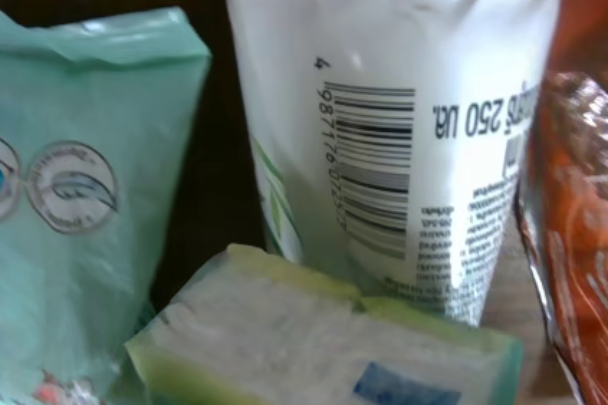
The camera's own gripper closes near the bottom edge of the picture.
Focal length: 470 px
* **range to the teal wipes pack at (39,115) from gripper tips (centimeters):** 7.5
